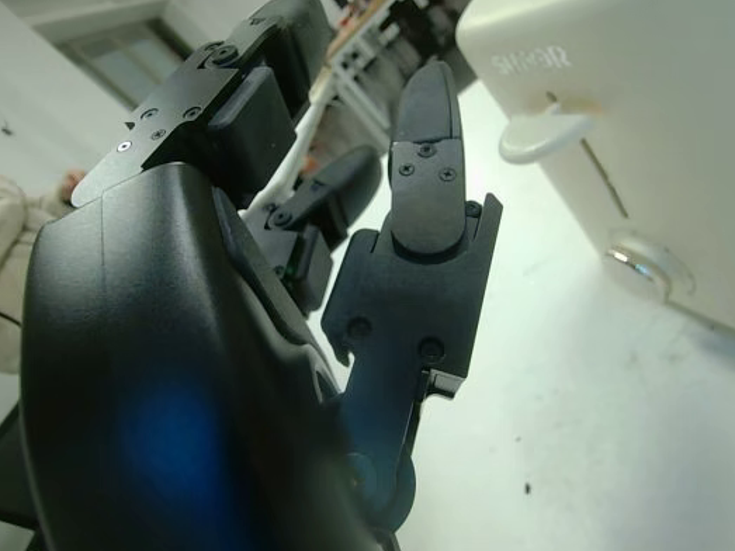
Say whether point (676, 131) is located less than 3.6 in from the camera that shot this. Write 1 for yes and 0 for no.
0
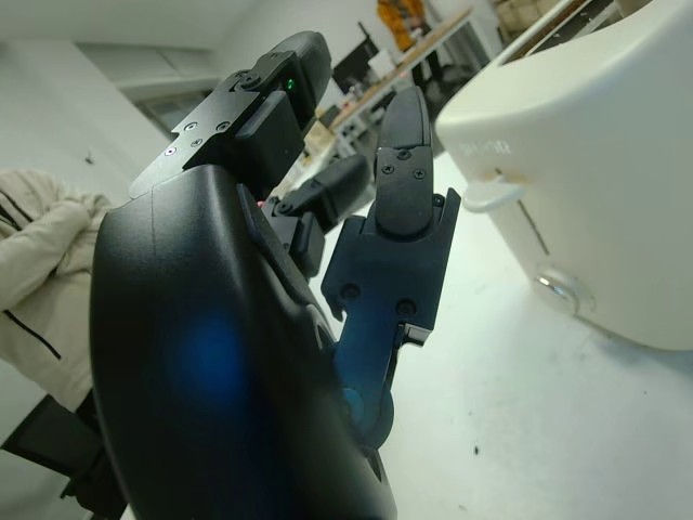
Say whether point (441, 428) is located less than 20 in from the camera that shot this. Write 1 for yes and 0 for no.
1
